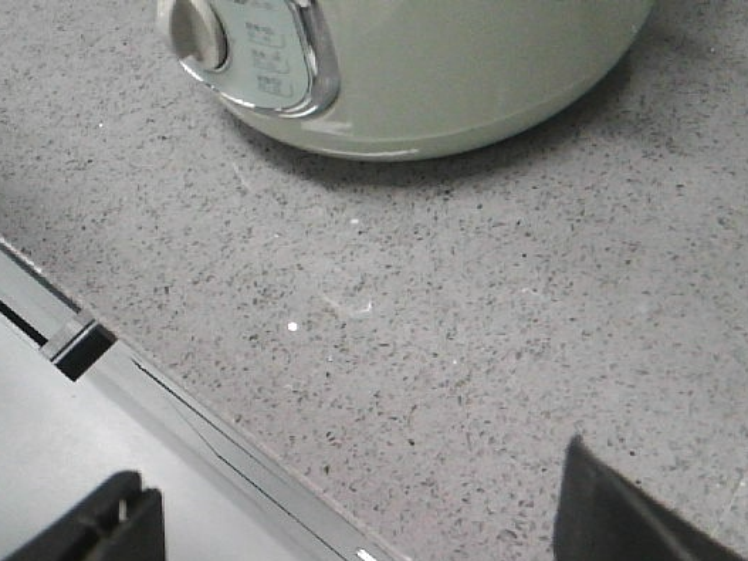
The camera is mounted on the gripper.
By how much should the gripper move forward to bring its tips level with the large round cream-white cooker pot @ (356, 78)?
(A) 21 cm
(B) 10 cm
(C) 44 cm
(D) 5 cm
A
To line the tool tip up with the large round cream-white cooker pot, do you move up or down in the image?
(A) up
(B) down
A
